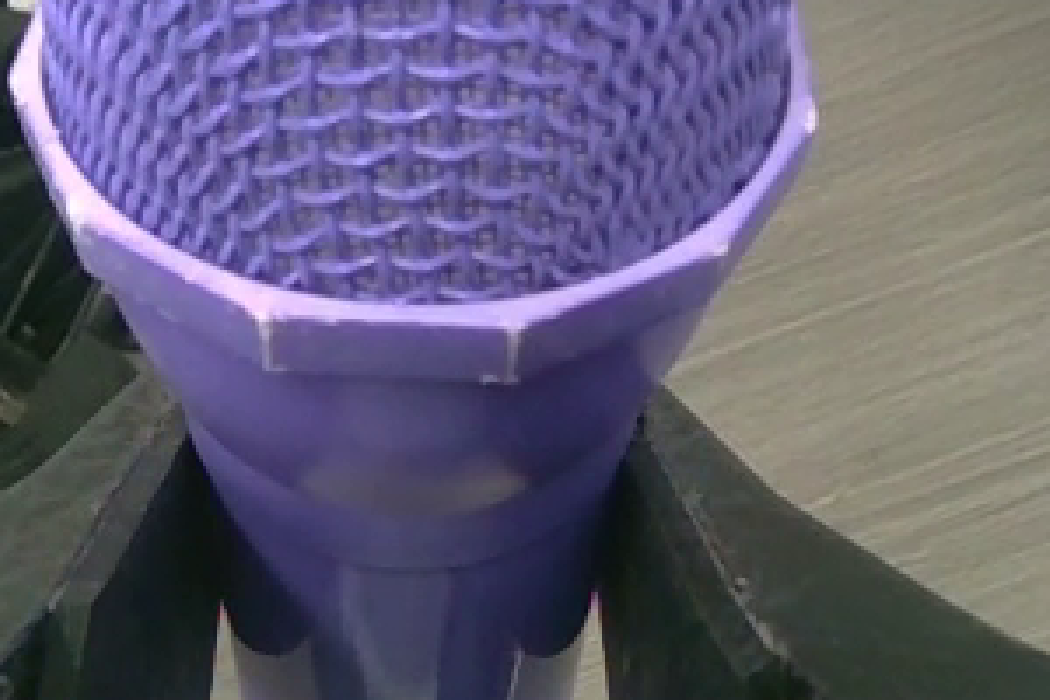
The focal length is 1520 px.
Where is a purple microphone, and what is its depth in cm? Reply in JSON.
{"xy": [414, 85], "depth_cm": 7.9}
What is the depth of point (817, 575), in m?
0.091
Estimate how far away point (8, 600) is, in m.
0.087
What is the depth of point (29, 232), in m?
0.403
